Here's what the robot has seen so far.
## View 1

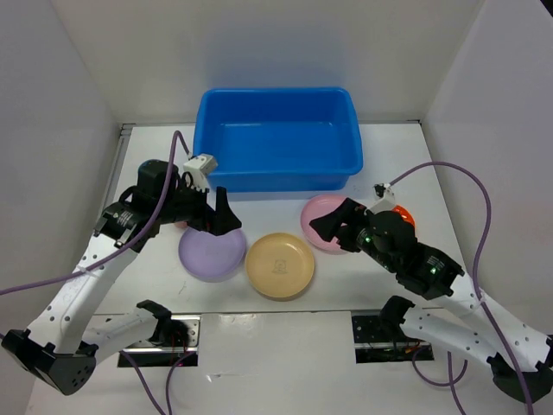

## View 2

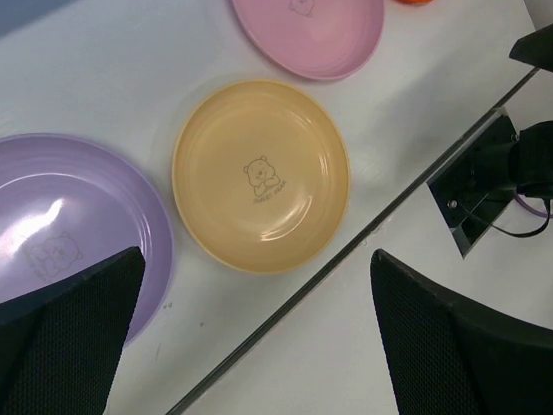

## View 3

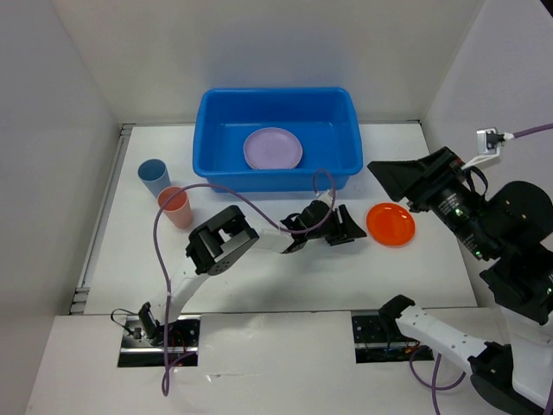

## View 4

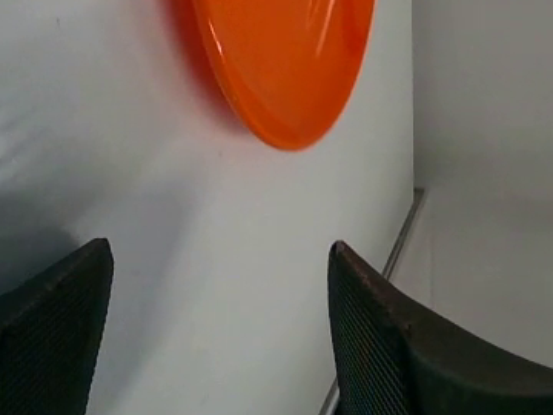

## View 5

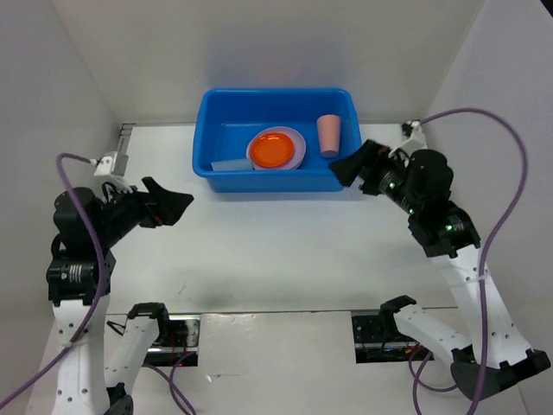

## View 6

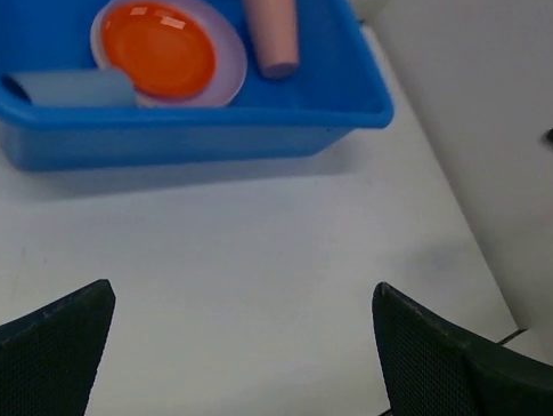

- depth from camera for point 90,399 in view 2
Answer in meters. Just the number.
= 0.105
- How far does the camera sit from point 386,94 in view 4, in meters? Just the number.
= 0.374
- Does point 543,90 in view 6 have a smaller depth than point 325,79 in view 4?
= no
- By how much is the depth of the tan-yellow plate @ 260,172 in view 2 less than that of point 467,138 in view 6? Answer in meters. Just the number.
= 0.488
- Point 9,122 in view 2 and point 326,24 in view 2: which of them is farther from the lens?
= point 326,24 in view 2
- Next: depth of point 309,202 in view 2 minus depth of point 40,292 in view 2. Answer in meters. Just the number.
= 0.347
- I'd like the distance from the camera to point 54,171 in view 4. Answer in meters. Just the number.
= 0.131
